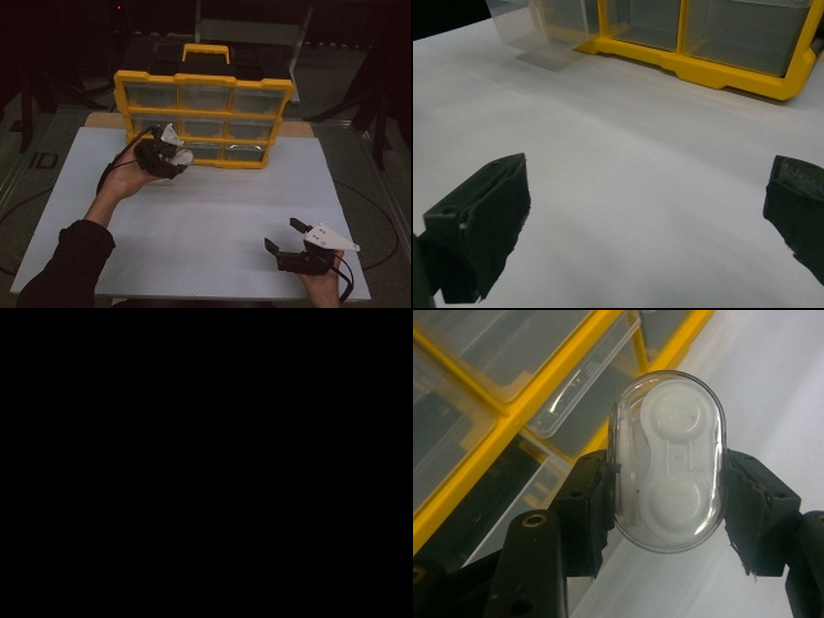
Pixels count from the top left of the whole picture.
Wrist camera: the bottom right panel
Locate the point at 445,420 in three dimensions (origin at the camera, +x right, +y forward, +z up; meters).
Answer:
(-0.090, 0.152, 0.022)

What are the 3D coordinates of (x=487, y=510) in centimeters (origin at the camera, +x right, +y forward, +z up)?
(-11.9, 26.4, -4.3)

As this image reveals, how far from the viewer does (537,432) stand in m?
0.18

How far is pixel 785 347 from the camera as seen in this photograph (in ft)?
0.91

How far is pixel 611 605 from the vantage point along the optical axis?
0.23m

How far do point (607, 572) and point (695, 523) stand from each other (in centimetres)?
18.0

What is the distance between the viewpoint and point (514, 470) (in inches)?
10.43

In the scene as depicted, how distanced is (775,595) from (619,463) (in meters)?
0.20

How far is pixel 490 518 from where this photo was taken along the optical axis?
26.8 cm

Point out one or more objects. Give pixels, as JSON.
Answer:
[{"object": "small clear capsule case", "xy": [666, 460]}]

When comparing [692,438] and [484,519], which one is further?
[484,519]

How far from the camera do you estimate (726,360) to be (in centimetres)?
28.7

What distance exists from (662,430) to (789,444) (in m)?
0.21

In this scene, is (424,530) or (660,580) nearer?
(424,530)

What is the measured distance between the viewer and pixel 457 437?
15.7cm

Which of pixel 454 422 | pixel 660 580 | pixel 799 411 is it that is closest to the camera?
pixel 454 422

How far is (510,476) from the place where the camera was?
0.867ft

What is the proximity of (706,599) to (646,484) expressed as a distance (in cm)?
17.6
